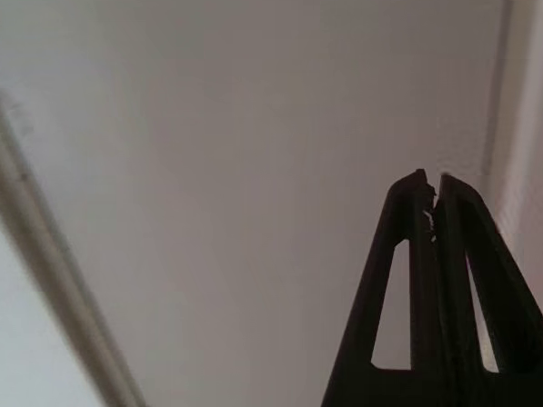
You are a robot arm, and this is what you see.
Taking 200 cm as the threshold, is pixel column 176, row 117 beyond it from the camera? Nope.
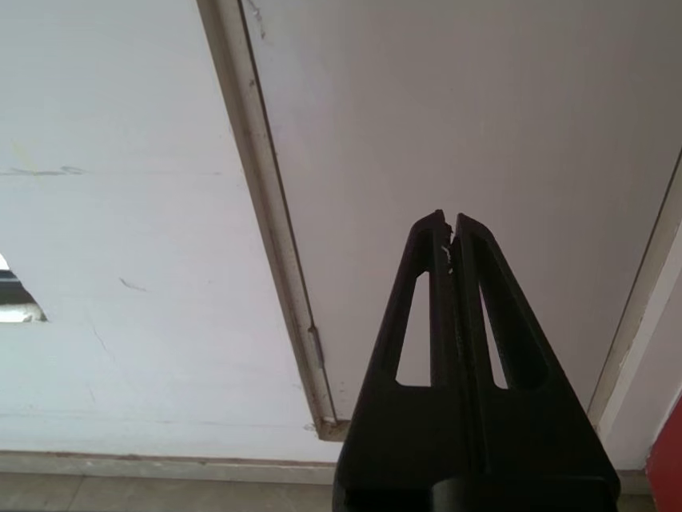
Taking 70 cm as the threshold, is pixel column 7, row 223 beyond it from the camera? Yep.
